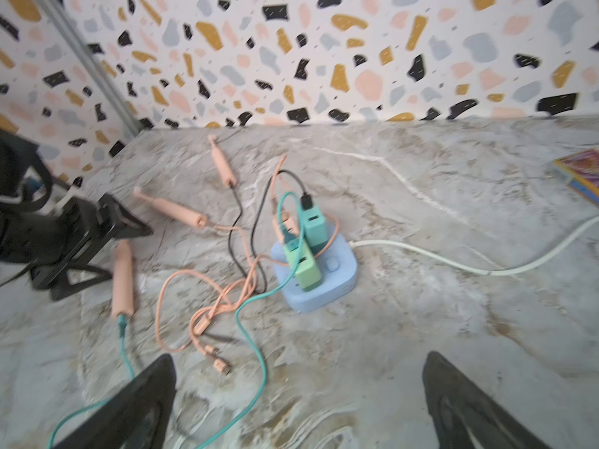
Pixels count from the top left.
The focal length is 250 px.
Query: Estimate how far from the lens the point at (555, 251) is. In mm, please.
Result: 278 millimetres
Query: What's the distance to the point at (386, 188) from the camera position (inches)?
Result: 16.0 inches
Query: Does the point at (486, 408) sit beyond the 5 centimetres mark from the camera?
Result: yes
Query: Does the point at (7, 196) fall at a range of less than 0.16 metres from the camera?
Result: no
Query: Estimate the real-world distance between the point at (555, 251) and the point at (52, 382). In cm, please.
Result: 61.3 centimetres
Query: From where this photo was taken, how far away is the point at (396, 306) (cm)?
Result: 28.9 centimetres
